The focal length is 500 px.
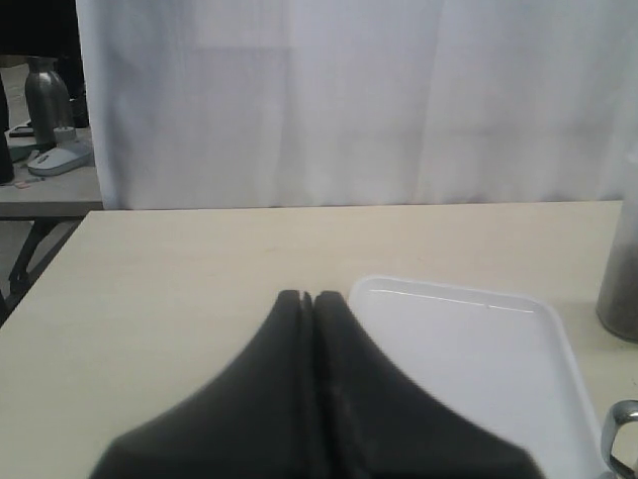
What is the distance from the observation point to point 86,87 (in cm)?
59.3

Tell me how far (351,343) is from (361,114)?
589 mm

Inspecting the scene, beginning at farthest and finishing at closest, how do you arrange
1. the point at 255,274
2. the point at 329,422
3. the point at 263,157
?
the point at 263,157 → the point at 255,274 → the point at 329,422

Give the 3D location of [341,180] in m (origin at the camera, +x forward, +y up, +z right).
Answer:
(0.697, 0.084, 0.031)

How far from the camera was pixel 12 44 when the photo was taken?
3.594ft

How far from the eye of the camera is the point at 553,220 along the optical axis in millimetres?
677

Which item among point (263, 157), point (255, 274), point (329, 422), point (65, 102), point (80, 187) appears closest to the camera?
point (329, 422)

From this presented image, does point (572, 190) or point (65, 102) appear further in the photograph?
point (65, 102)

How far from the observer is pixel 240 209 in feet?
2.321

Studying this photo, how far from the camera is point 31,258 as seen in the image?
4.111 ft

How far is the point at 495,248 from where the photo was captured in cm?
61.4

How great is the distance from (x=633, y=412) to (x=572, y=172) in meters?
0.483

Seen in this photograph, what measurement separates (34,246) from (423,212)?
39.60 inches

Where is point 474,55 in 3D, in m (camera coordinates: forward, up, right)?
(0.620, 0.232, 0.196)

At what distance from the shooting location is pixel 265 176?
0.686 m

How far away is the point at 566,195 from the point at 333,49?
0.407m

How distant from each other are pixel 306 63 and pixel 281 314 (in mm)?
560

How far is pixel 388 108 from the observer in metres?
0.648

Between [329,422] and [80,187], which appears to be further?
[80,187]

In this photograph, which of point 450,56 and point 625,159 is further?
point 625,159

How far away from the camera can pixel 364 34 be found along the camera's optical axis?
597 mm

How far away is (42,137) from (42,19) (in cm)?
27.7

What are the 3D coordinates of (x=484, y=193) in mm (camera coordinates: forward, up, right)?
(725, 67, 241)
